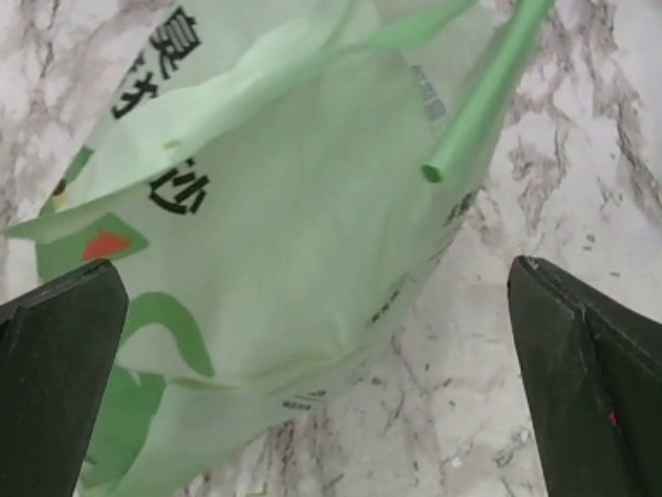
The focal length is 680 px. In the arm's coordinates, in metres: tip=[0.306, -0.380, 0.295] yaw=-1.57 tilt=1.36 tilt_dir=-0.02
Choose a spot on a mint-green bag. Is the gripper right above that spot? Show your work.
Mint-green bag: pixel (281, 168)
Going straight down, the gripper lands at: (302, 358)
Gap right in the image ≈ -0.009 m
Gap up in the image ≈ 0.061 m
Image right, in the arm's axes = (cos(yaw), sin(yaw)) = (cos(-1.57), sin(-1.57)) = (0.001, -1.000)
Image up, in the arm's axes = (-sin(yaw), cos(yaw)) = (1.000, 0.001)
Move = gap right × image right + gap up × image up = -0.009 × (0.001, -1.000) + 0.061 × (1.000, 0.001) = (0.061, 0.009) m
New position = tip + move = (0.306, -0.380) + (0.061, 0.009) = (0.367, -0.371) m
Distance to move = √(0.061² + 0.009²) = 0.062 m
Lined up (within 0.02 m)? 0.062 ≥ 0.02, so no
